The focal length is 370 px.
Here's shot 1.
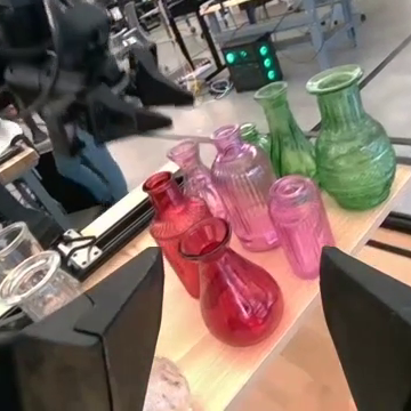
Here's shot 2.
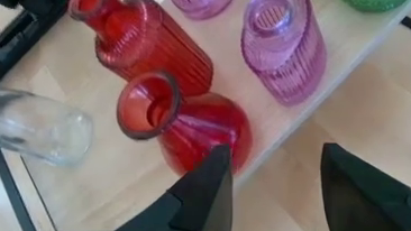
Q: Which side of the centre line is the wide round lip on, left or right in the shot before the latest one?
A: Right.
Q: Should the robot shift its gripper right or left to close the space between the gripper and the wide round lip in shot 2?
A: Left.
